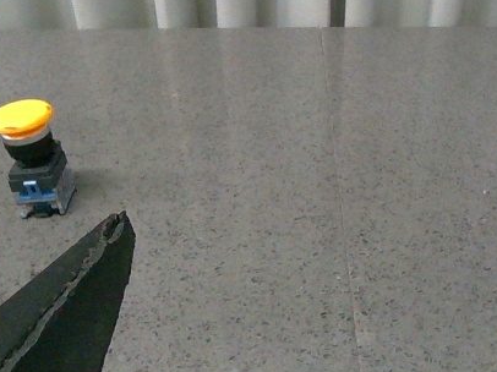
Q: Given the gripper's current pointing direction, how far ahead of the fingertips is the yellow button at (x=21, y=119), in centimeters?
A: 19.0 centimeters.
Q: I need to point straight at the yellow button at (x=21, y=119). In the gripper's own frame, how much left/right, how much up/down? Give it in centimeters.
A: Left by 17.1 centimeters and down by 8.7 centimeters.
